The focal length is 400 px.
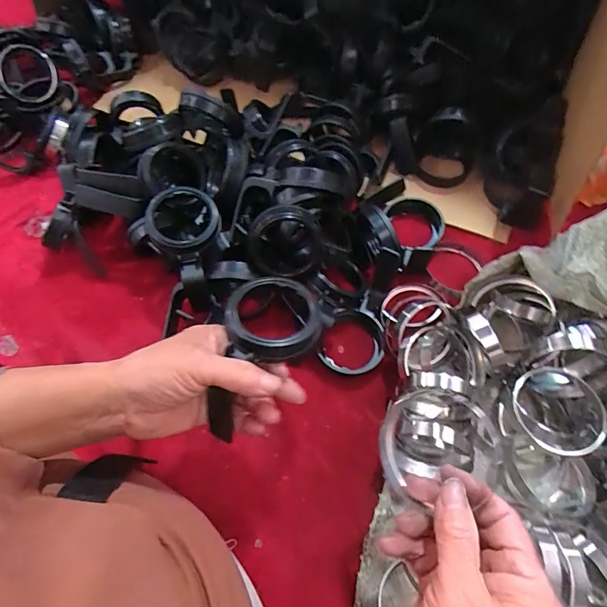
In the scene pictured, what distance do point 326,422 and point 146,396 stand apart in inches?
7.73

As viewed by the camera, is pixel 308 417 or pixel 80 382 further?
pixel 308 417

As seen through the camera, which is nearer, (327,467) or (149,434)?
(149,434)

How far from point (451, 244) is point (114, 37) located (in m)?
0.693

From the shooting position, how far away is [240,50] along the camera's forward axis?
0.573 meters

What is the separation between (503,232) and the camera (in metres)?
0.482

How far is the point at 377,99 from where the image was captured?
0.504 meters

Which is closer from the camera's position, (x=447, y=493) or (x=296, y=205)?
(x=447, y=493)

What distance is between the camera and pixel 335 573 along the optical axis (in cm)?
33.4

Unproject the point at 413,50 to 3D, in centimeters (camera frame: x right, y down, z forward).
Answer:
(13.3, -30.7, 48.8)

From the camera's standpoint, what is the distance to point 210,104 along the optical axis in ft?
1.434

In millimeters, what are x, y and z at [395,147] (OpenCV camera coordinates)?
(115, -194, 501)

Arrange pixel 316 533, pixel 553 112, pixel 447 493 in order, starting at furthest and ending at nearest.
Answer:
pixel 553 112 > pixel 316 533 > pixel 447 493

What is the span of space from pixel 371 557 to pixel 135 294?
36.7cm

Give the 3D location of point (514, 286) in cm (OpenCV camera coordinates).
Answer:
(20.1, -1.6, 38.3)

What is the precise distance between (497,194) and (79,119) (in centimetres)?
51.2

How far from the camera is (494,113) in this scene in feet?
1.536

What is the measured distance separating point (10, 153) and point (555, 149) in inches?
28.51

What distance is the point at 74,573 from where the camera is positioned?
161mm

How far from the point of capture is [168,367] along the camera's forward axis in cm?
25.0

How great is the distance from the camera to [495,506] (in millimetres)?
222

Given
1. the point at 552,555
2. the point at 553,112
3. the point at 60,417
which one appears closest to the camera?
the point at 60,417

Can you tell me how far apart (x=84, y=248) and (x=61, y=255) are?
1.23 inches
